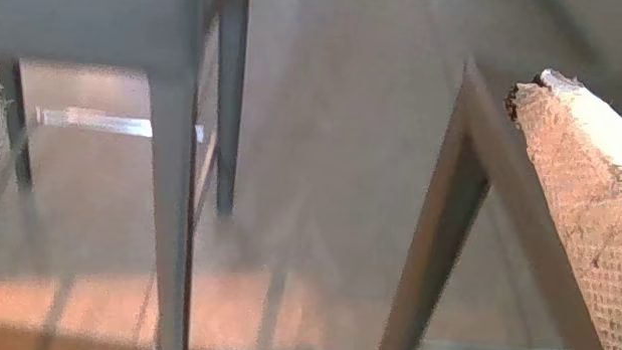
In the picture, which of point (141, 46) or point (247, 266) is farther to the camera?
point (247, 266)

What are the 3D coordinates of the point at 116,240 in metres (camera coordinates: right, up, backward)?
(-0.329, -0.112, -1.075)

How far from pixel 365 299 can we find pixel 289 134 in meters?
0.432

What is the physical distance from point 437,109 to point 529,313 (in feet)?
1.858

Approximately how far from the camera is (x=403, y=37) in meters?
1.777

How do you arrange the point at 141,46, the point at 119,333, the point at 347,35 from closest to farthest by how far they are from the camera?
the point at 141,46 → the point at 119,333 → the point at 347,35

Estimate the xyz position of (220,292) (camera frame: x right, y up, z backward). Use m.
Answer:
(-0.144, -0.185, -1.035)

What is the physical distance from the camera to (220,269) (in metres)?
1.071

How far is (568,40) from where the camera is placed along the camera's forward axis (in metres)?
1.869

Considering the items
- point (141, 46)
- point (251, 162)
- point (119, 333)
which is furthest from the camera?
point (251, 162)

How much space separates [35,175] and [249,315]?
0.490 meters

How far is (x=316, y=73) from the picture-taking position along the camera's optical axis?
1574mm

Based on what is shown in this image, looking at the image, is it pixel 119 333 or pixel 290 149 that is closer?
pixel 119 333

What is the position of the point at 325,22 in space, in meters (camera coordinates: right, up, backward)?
(0.036, 0.415, -1.781)

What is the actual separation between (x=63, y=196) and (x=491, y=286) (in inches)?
29.42

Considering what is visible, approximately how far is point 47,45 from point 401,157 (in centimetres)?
94.7

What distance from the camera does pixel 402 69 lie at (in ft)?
5.398

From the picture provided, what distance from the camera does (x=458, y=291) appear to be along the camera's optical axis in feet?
3.679

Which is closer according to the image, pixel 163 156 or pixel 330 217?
pixel 163 156

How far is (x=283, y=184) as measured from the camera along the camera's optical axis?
1.251 m

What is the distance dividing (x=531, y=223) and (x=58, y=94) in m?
1.182

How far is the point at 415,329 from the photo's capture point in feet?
2.379

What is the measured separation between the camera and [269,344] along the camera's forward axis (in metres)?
0.977
